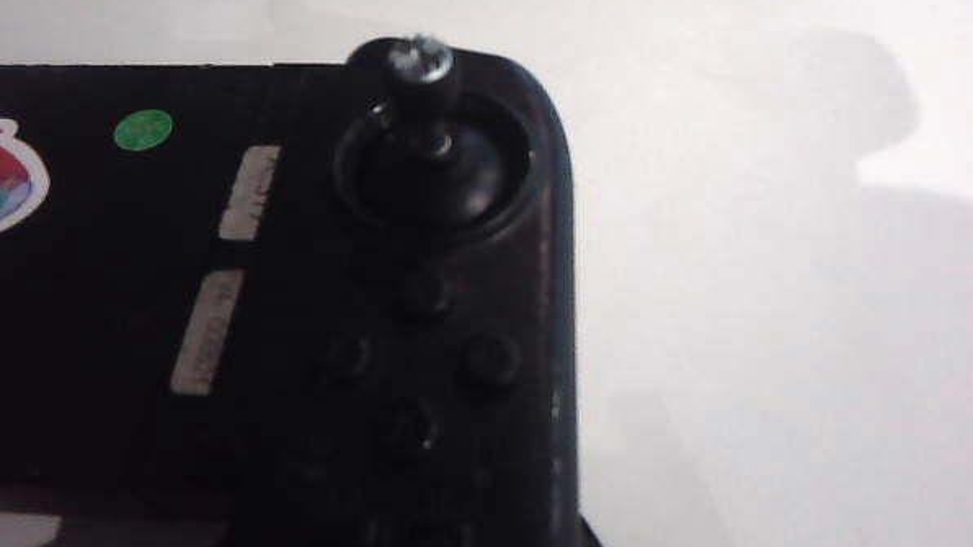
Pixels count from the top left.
The forward distance from the fingertips along the gripper's pointing direction to the remote control at (x=275, y=340) is 1.2 cm.
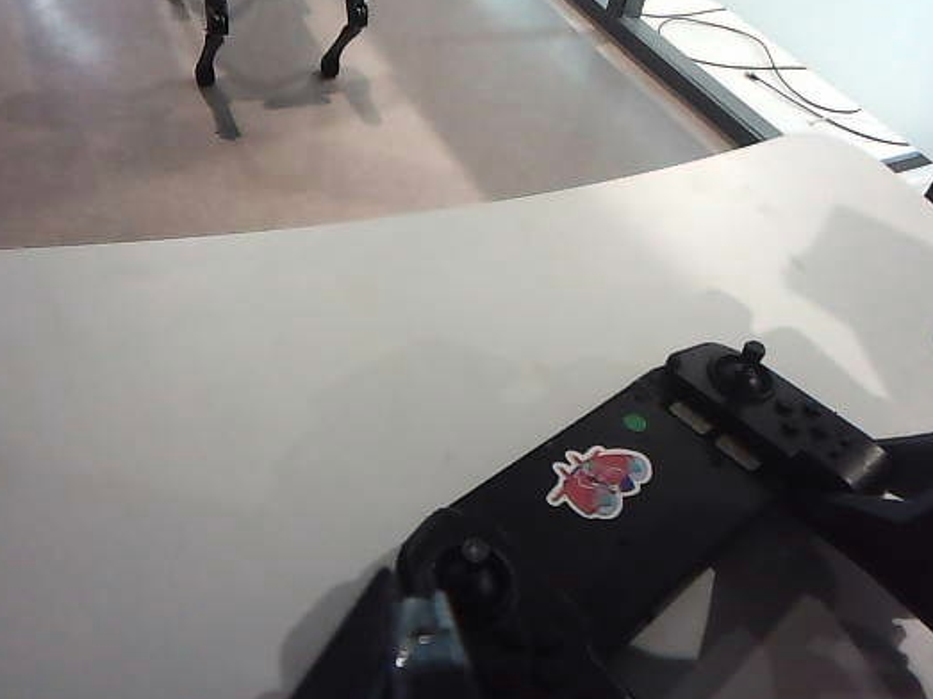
The forward distance from the fingertips along the gripper's pointing direction to the remote control at (x=643, y=491) is 19.1 cm.
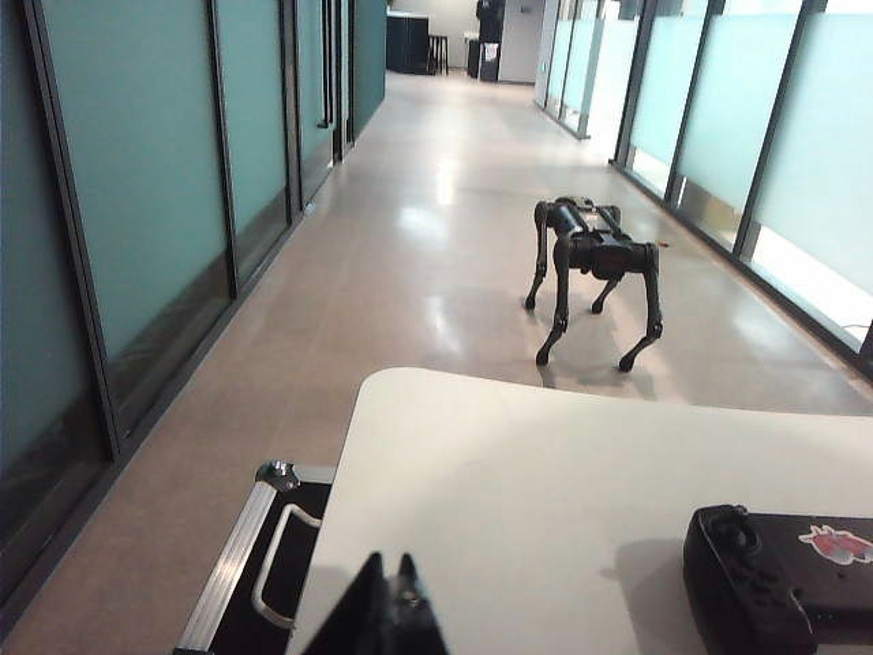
The forward distance from the fingertips along the gripper's pointing direction to the remote at (x=780, y=575) is 18.7 cm.
